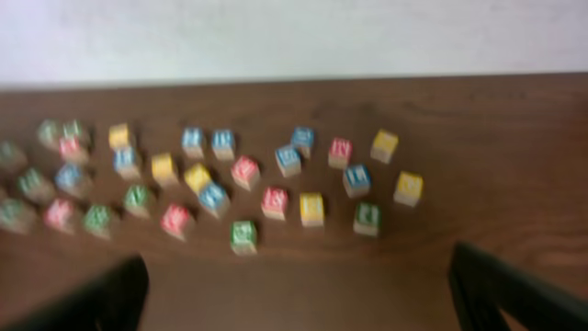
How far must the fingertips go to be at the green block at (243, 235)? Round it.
I estimate 0.31 meters.
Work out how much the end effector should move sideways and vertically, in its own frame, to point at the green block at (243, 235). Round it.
Go 0.06 meters to the left and 0.18 meters down.
